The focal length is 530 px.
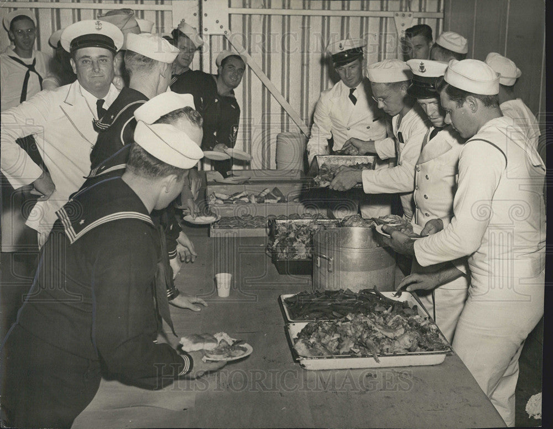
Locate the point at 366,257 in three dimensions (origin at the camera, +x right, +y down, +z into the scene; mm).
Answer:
(413, 196, 2436)

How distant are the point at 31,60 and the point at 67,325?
6.26 feet

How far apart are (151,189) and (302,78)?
418cm

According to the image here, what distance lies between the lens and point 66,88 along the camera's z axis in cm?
262

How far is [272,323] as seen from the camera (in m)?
2.27

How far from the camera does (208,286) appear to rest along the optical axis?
2.67 meters

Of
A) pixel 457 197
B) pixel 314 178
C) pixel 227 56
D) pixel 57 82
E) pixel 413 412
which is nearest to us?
pixel 413 412

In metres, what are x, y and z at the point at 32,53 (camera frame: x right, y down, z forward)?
(-1.48, -0.98, 3.24)

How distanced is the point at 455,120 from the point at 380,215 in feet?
7.29

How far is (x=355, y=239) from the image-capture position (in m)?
2.79

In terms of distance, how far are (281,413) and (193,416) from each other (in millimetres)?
296

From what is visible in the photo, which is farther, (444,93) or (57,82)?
(57,82)

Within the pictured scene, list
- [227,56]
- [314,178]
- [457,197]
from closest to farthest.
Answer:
[457,197] → [314,178] → [227,56]

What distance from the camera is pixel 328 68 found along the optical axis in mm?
5879

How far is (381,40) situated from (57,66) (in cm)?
387

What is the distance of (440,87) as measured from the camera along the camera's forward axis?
2.36 m

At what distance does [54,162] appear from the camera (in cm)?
265

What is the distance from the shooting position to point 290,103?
595 centimetres

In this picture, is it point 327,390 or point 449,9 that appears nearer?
point 327,390

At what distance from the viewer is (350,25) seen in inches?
227

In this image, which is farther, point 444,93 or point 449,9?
point 449,9

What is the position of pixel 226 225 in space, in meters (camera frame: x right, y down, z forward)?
(-0.33, 0.07, 3.55)

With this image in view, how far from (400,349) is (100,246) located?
3.74 ft
